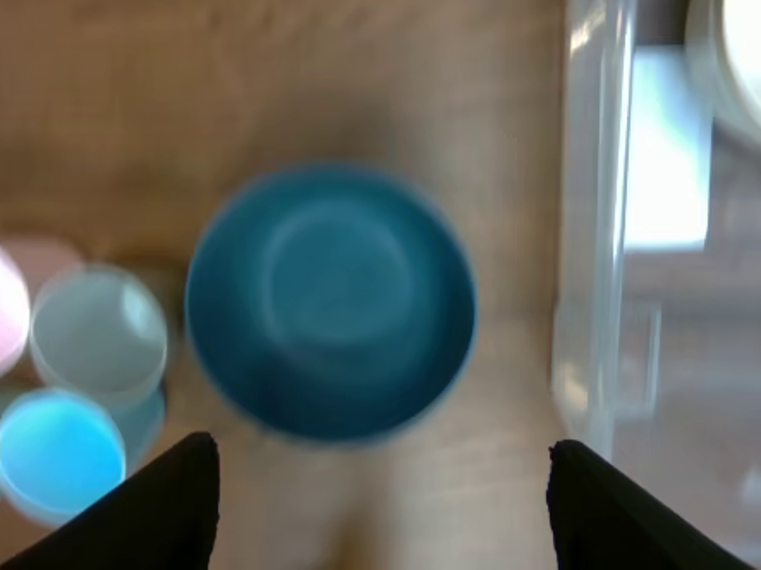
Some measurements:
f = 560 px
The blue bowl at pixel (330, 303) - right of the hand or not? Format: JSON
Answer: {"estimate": false}
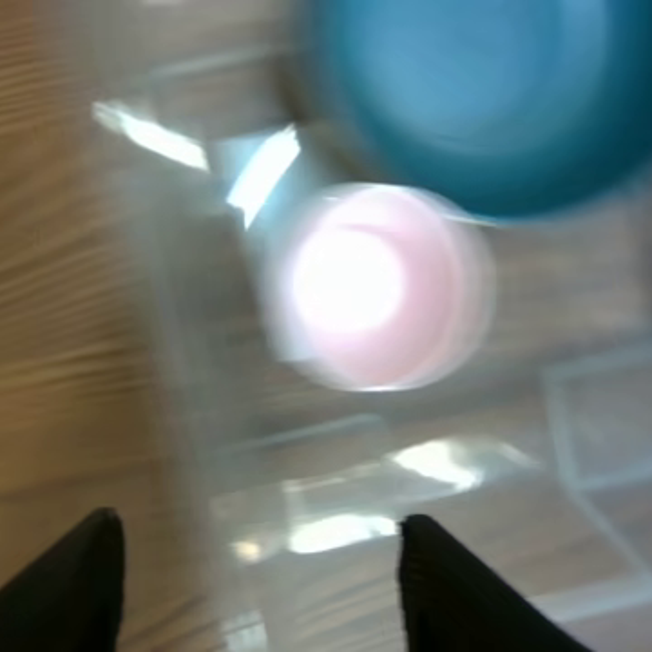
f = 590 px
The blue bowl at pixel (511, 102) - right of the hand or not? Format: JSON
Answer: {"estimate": true}
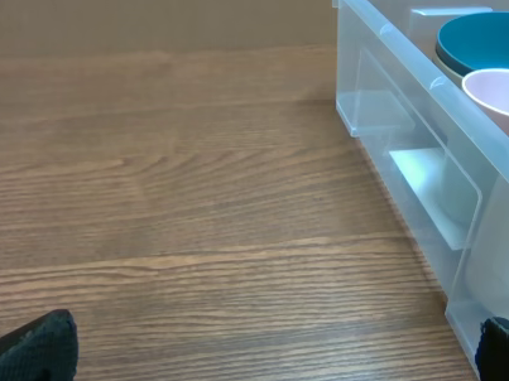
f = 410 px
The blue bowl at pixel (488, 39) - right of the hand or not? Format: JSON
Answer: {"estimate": true}
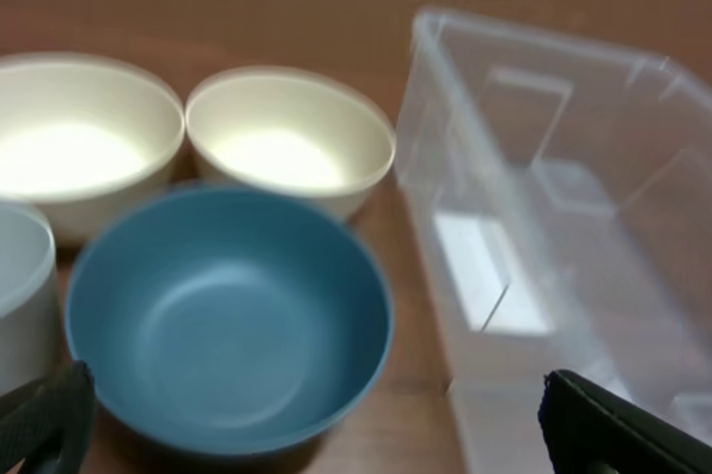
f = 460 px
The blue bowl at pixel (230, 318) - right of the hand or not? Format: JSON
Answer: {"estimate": false}
